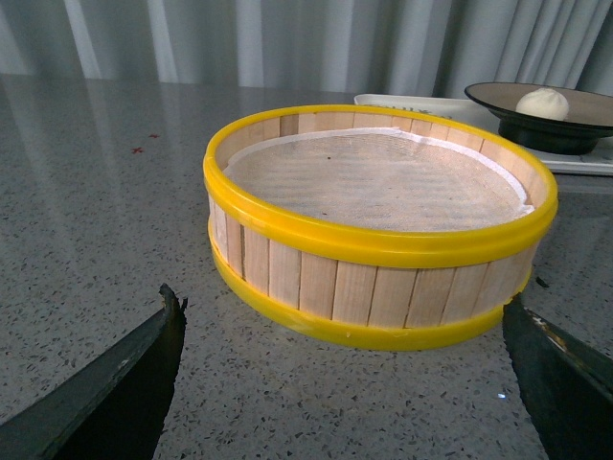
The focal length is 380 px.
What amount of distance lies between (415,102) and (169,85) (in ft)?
1.440

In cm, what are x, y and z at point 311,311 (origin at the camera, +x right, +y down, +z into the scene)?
(0.3, 3.8, 19.2)

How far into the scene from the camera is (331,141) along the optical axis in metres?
0.348

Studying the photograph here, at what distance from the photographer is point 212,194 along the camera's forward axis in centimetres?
21.1

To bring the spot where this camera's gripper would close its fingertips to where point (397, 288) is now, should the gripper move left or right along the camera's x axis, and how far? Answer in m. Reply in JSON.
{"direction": "right", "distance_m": 0.033}

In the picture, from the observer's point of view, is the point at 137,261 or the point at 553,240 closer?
the point at 137,261

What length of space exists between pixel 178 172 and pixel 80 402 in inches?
12.74

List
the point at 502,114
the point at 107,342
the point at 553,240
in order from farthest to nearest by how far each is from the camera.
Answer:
the point at 502,114 → the point at 553,240 → the point at 107,342

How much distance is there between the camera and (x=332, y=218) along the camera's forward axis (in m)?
0.249

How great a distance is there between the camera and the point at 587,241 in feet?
0.984

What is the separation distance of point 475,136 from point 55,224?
0.329 m

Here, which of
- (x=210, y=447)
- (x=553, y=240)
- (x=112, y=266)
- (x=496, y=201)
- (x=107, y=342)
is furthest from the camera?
(x=553, y=240)

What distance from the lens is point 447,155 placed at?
32.6 centimetres

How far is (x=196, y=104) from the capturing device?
0.587 meters

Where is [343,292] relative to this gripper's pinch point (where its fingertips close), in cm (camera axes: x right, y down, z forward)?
(0.8, 0.5, 7.7)

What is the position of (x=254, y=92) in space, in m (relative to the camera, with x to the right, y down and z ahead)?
(-0.092, -0.254, 0.677)

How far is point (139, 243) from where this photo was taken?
0.263 metres

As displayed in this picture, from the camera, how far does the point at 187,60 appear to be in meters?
0.689

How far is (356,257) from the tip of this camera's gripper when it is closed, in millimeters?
67

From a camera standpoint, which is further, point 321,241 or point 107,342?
point 107,342

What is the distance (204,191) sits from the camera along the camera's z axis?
0.336 m

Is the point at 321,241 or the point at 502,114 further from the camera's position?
the point at 502,114

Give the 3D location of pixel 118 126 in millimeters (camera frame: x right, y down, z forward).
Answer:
(-235, -136, 475)

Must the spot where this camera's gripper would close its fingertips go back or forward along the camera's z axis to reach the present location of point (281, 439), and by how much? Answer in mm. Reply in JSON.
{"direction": "forward", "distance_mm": 52}

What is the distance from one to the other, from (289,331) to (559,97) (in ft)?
1.419

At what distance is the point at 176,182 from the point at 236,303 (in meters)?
0.174

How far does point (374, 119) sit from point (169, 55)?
49.9 cm
